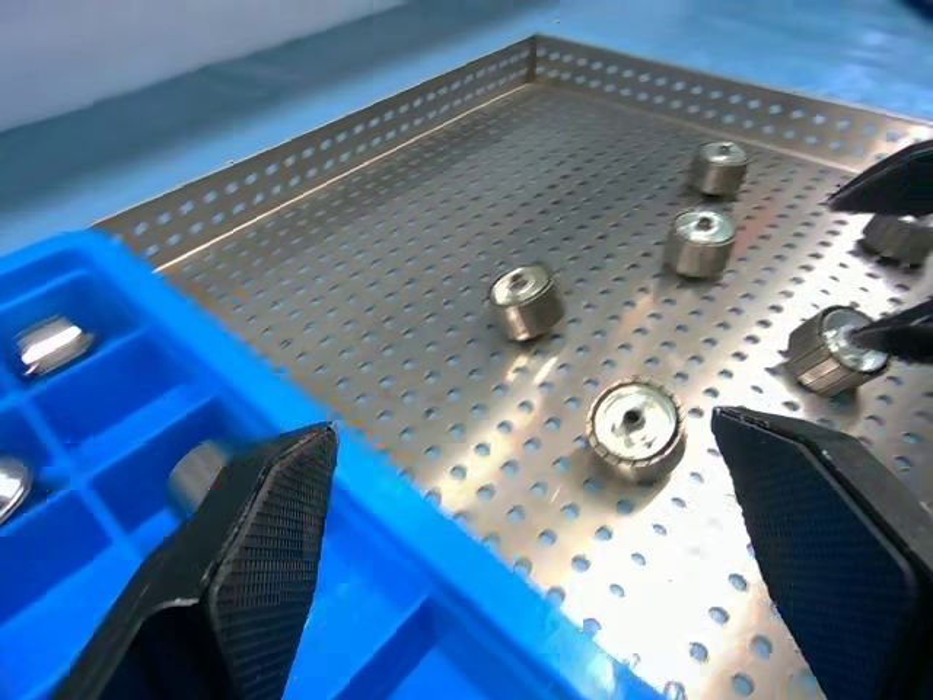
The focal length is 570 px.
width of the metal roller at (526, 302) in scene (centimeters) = 3.5
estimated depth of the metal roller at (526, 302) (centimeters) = 29.3
